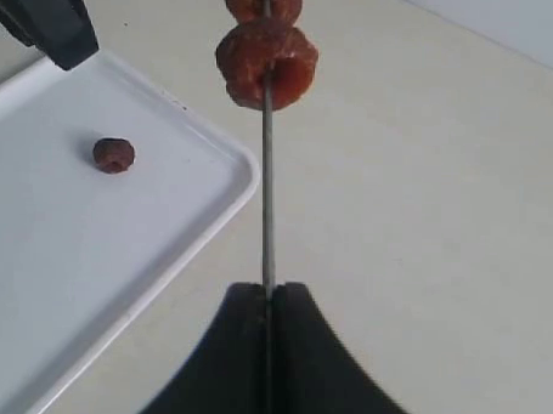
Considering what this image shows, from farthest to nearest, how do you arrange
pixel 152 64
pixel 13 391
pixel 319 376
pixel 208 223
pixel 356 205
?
pixel 152 64, pixel 356 205, pixel 208 223, pixel 13 391, pixel 319 376

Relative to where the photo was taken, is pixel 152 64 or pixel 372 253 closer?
pixel 372 253

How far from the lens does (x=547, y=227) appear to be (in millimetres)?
450

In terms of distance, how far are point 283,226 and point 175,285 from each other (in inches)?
3.33

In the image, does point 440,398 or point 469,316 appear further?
point 469,316

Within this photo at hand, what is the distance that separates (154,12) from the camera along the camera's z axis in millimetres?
506

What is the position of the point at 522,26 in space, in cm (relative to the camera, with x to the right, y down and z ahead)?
(21.9, -16.2, 53.3)

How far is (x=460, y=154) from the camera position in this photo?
47.5 centimetres

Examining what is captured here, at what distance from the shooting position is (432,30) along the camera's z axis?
1.818ft

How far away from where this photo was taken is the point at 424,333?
38.8cm

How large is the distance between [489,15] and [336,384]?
1.749ft

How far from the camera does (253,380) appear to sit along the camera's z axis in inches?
3.35

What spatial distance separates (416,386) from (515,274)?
11.5cm

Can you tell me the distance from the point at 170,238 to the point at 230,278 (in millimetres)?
47

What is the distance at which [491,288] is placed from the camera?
0.41 m

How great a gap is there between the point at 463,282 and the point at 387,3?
29.1 centimetres

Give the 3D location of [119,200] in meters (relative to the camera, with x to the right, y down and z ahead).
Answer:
(-0.105, -0.004, 0.401)

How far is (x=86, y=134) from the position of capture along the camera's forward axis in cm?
42.5

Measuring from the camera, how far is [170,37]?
494 mm

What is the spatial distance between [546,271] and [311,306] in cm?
37.1

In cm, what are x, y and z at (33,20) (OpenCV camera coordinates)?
(-10.5, -8.1, 25.3)

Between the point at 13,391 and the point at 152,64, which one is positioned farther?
the point at 152,64

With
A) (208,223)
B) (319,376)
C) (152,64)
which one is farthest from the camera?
(152,64)
